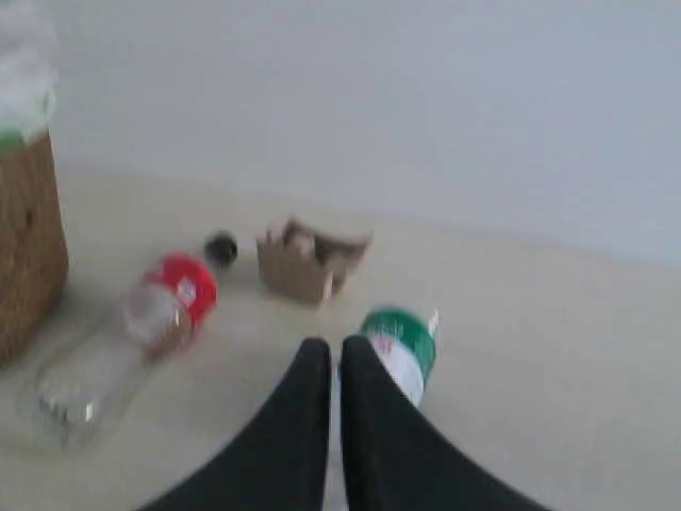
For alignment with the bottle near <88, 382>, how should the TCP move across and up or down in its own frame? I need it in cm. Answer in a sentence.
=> To center the bottle near <88, 382> on the tool axis, the gripper moves 18 cm to the left and 17 cm down.
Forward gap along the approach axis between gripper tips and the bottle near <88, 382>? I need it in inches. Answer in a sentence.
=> The bottle near <88, 382> lies ahead of the gripper tips, along the gripper axis, by 9 in.
